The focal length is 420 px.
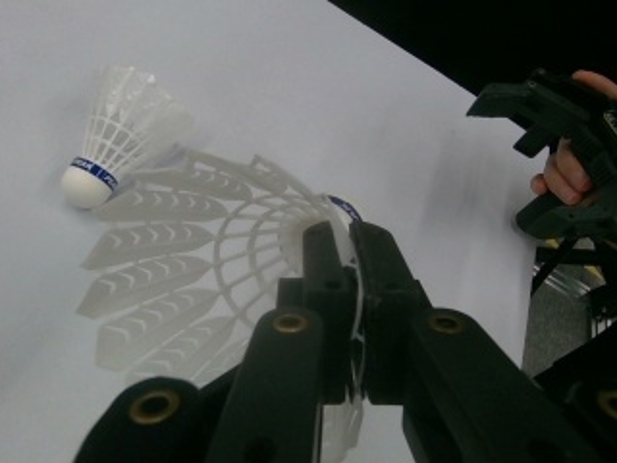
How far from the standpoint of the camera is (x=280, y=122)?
1.089 feet

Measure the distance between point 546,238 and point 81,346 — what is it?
259mm

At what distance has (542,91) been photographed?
0.949 ft

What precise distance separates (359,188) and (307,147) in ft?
0.170

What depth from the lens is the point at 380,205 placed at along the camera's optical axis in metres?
0.329

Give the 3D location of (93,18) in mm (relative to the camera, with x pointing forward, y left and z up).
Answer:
(309, 161, 160)

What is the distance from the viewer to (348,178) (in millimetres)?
330

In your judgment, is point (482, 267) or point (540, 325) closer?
point (482, 267)

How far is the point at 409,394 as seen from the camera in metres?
0.076

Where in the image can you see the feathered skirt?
[184, 261]

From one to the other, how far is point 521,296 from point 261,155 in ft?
0.771

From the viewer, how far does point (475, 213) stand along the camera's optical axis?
14.43 inches

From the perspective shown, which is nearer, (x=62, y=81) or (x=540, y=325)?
(x=62, y=81)

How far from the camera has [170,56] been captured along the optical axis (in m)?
0.321

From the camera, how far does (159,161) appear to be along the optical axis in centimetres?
27.4

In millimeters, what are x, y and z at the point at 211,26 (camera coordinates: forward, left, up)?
(356, 84, 176)

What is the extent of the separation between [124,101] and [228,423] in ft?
0.732

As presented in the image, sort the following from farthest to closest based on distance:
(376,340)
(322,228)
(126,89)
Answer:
(126,89) > (322,228) > (376,340)
